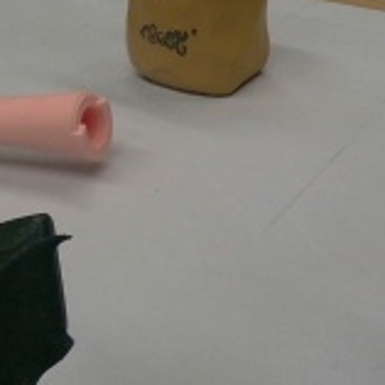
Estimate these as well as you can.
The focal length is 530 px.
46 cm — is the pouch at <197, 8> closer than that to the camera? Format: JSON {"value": true}
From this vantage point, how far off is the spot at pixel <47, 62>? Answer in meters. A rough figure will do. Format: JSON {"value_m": 0.37}
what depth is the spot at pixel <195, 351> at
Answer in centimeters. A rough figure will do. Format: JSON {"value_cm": 17}
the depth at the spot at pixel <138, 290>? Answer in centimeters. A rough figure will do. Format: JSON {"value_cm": 19}
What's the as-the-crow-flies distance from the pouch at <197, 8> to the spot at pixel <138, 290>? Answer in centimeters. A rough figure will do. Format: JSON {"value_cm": 16}
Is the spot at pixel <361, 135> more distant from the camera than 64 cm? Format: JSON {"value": false}
